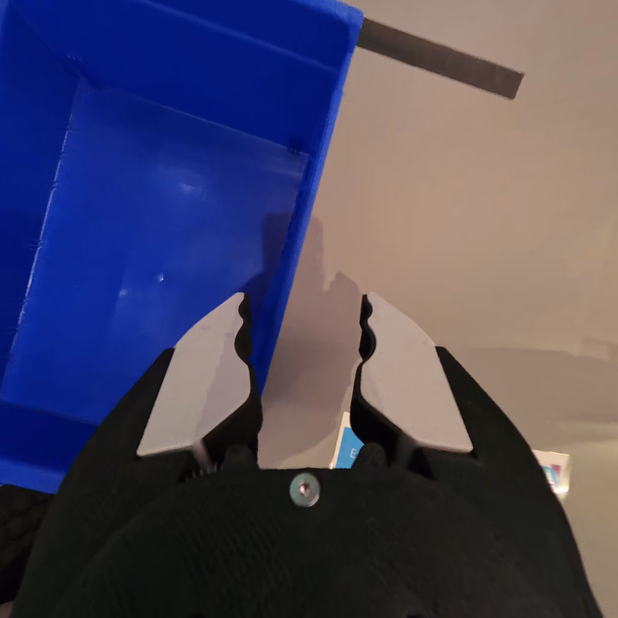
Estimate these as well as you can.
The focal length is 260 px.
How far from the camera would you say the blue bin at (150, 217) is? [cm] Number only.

20.6

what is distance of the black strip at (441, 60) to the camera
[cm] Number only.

21.8

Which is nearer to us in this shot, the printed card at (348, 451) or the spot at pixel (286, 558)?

spot at pixel (286, 558)

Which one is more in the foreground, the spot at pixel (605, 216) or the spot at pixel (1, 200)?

spot at pixel (1, 200)

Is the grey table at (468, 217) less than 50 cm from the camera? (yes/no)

Yes.

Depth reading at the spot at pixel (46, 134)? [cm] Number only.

18.7

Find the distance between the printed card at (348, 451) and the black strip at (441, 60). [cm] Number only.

34.4

